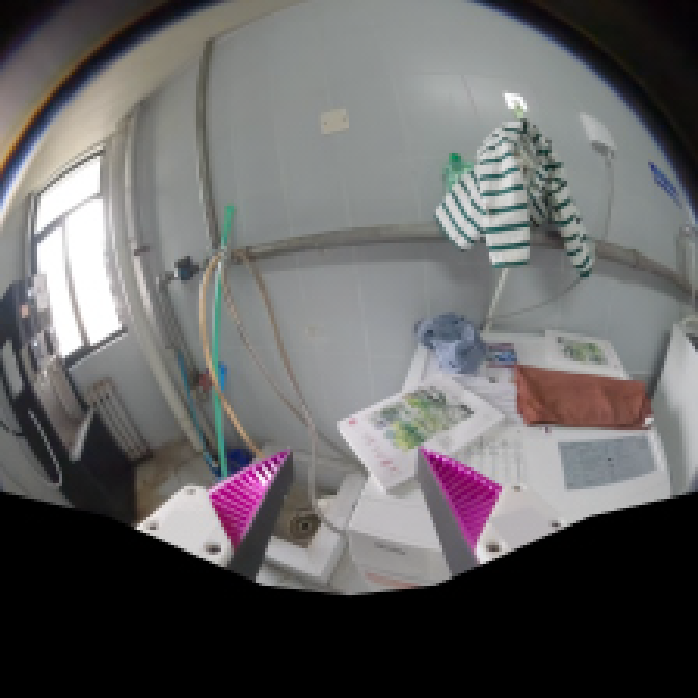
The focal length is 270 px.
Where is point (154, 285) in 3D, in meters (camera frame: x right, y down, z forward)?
(-1.161, -0.375, 1.278)

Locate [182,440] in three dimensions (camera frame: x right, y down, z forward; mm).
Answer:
(-1382, 766, 1846)

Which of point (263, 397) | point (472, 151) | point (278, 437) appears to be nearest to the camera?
point (472, 151)

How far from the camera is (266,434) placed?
1.421m

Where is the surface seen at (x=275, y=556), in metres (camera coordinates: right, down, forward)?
(-0.293, 0.826, 0.811)

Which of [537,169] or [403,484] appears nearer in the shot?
[403,484]

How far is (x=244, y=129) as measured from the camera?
67.9 centimetres

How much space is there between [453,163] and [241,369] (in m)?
1.187

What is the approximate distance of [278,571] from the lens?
87.4 cm

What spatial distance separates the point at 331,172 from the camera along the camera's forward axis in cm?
67.4

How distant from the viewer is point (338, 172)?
2.190ft

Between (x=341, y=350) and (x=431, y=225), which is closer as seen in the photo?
(x=431, y=225)

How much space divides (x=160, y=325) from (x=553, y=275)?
6.100ft

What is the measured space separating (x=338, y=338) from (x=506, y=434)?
650 millimetres

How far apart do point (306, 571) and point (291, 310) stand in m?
0.994

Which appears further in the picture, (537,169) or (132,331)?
(132,331)

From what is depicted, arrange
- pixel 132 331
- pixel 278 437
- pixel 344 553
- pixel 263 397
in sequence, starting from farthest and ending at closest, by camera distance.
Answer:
pixel 132 331, pixel 278 437, pixel 263 397, pixel 344 553

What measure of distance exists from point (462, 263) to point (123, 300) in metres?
2.021

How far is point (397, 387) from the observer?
92.3 cm

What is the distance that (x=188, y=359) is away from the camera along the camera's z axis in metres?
1.426

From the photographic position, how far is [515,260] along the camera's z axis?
403mm

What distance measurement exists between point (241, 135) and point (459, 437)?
3.647 ft

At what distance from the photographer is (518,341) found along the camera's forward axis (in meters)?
0.612
